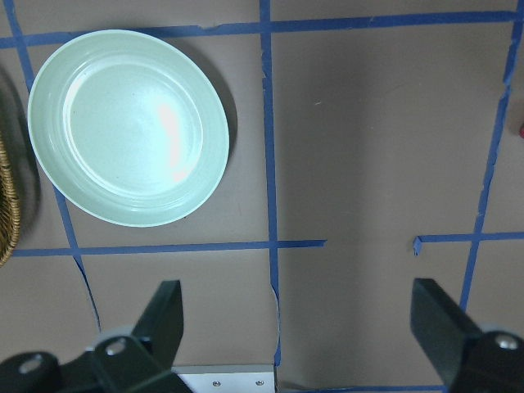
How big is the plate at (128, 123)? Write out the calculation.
Actual size: about 19.6 cm
Edge pixels: (53, 53), (202, 203)
Size in pixels = sqrt((202 - 53)^2 + (203 - 53)^2) = 211 px
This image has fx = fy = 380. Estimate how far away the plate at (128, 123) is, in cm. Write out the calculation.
Depth = focal length * actual size / size in pixels = 380 * 19.6 / 211 = 35.3 cm
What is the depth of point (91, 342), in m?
0.516
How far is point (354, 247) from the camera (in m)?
0.453
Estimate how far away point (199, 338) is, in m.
0.511
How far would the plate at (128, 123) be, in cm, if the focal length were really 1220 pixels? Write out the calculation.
Depth = focal length * actual size / size in pixels = 1220 * 19.6 / 211 = 113.3 cm
